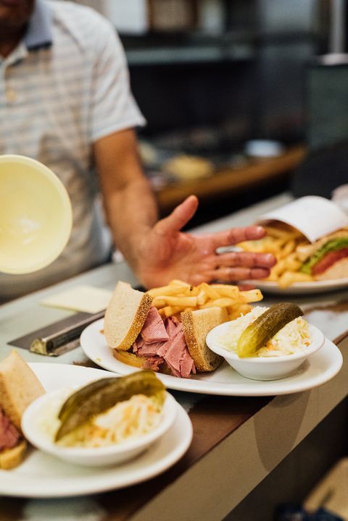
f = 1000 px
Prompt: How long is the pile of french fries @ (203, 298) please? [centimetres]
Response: Approx. 13.2 centimeters.

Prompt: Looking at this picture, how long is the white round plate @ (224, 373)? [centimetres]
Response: Approx. 26.5 centimeters.

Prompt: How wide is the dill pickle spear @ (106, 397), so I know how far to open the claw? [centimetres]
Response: Approx. 2.8 centimeters.

